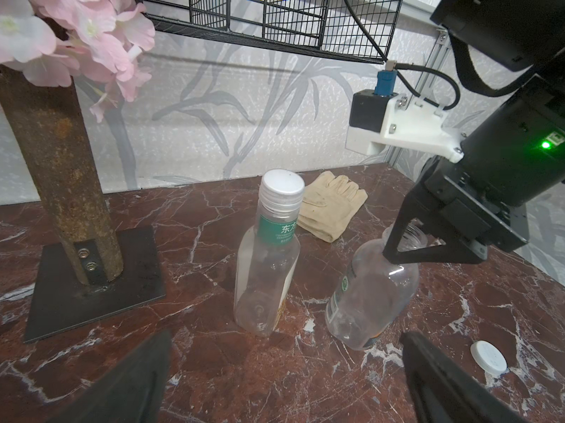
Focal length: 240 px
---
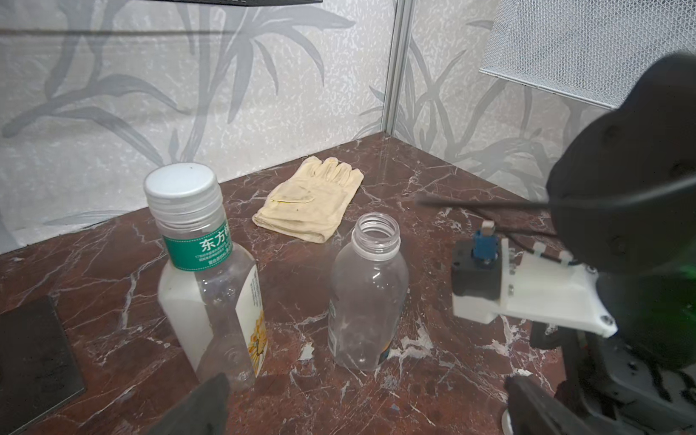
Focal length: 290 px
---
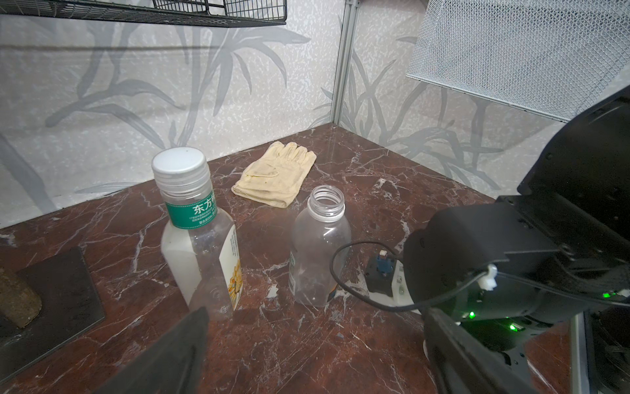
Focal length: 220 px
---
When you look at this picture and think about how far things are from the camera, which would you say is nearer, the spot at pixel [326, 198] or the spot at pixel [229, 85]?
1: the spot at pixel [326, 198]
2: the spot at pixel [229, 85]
1

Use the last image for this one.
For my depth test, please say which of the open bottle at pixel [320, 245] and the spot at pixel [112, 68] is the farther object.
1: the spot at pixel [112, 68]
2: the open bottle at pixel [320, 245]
1

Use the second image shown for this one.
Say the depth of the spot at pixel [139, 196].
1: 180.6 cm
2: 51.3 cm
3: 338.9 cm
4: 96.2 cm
2

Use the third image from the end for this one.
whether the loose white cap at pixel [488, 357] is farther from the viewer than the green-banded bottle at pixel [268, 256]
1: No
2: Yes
2

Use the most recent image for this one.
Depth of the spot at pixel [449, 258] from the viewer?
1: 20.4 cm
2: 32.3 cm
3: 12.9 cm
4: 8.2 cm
3

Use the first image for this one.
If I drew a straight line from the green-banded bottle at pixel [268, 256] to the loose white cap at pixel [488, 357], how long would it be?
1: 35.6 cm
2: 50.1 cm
1

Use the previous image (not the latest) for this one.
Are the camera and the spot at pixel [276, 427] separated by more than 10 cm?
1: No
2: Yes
2

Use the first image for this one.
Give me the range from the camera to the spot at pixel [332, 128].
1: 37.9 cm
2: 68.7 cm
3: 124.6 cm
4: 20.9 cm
2

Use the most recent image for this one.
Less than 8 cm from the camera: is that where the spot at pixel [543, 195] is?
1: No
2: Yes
1

